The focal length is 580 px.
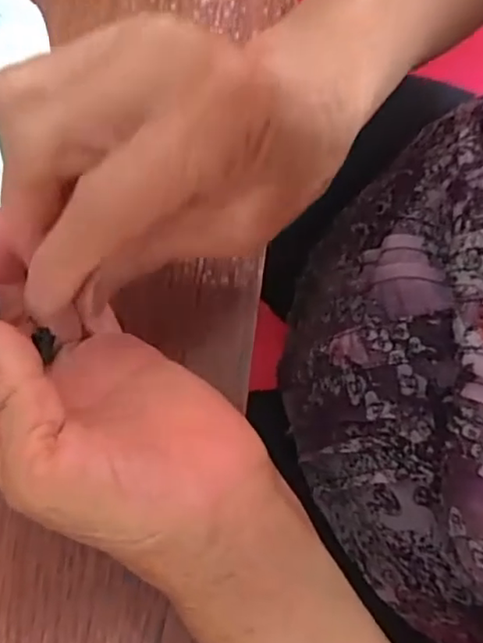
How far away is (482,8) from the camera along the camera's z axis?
0.292 metres

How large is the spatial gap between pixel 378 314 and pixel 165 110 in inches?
7.15

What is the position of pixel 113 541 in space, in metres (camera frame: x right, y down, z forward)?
(-0.037, 0.064, 0.159)

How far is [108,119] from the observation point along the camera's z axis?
161mm

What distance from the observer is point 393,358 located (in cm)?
29.9

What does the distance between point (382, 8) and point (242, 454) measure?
0.550ft

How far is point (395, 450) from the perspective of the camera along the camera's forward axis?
29.7 centimetres

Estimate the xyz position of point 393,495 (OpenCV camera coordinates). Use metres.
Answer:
(0.073, 0.088, 0.301)

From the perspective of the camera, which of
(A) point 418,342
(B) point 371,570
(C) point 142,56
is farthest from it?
(B) point 371,570

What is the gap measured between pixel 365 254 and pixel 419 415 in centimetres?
9.2

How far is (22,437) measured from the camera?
15.9 cm

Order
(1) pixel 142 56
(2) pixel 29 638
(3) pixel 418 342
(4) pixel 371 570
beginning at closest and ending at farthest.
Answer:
(1) pixel 142 56 < (2) pixel 29 638 < (3) pixel 418 342 < (4) pixel 371 570

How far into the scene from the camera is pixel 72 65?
16.6 centimetres

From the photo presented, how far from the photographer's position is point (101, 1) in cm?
30.4

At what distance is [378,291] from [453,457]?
9.4cm

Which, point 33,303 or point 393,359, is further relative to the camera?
point 393,359

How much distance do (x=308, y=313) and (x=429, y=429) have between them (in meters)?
0.110

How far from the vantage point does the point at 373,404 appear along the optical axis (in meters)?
0.307

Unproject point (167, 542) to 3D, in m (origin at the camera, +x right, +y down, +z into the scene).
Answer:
(-0.021, 0.064, 0.160)

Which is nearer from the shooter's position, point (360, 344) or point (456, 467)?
point (456, 467)

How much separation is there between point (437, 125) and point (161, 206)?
0.250 m

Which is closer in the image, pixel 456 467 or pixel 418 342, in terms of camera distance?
pixel 456 467

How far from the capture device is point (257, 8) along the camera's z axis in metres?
0.321
